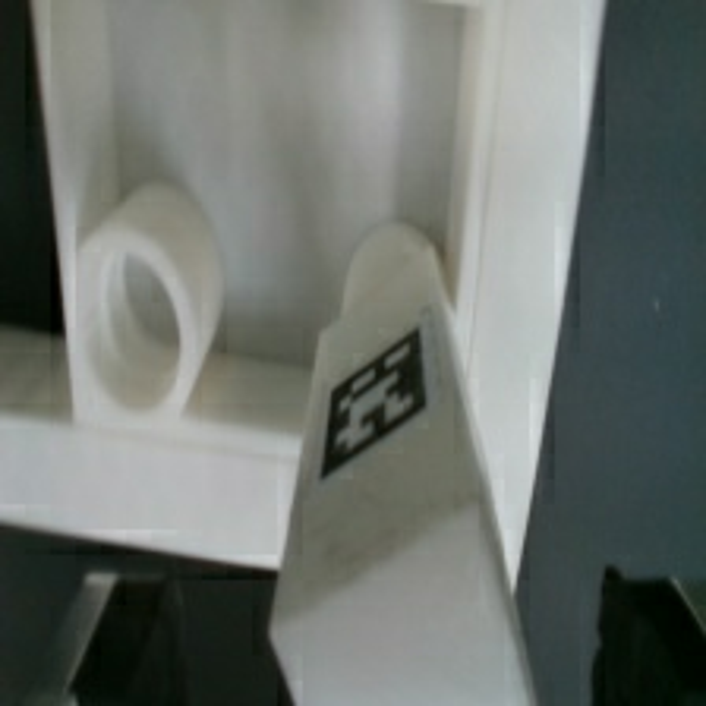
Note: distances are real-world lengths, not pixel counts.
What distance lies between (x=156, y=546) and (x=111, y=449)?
2.1 cm

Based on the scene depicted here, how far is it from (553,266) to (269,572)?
11.4cm

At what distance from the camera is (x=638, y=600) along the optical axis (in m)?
0.08

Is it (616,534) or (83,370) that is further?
(616,534)

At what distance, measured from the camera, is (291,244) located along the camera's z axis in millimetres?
151

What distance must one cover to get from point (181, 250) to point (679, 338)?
0.492 ft

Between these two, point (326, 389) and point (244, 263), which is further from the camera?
point (244, 263)

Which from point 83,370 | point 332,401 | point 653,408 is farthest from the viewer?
point 653,408

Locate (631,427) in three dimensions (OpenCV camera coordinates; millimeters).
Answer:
(89, 15, 163)

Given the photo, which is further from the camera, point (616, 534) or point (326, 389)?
point (616, 534)

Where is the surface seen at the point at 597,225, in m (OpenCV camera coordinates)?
(0.071, -0.020, 0.149)

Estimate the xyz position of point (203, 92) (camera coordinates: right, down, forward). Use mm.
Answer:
(-44, -41, 142)

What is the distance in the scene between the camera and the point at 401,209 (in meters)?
0.15

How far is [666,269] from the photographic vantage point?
0.15 metres

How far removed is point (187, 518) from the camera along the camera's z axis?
0.479ft

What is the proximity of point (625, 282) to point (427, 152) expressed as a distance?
2.58 inches

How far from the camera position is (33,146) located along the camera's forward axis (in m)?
0.15

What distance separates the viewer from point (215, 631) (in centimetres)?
18.8

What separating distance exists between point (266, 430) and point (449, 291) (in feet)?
0.18

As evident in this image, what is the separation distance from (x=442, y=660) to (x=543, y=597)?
0.13 m

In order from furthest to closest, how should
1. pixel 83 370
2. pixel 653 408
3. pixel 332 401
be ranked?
pixel 653 408 > pixel 83 370 > pixel 332 401

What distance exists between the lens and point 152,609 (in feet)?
0.25

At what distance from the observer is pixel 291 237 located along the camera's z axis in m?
0.15
